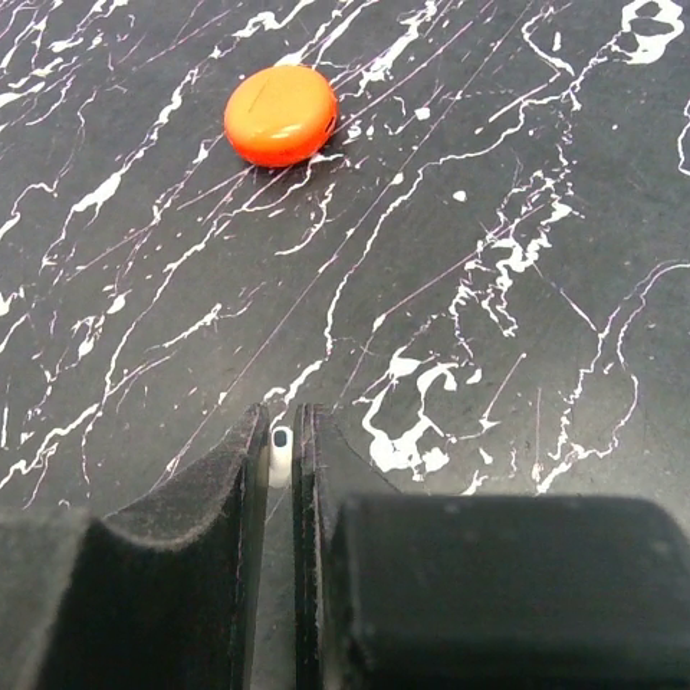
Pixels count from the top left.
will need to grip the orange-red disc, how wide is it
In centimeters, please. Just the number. 4.8
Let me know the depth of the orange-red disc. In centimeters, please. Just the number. 23.5
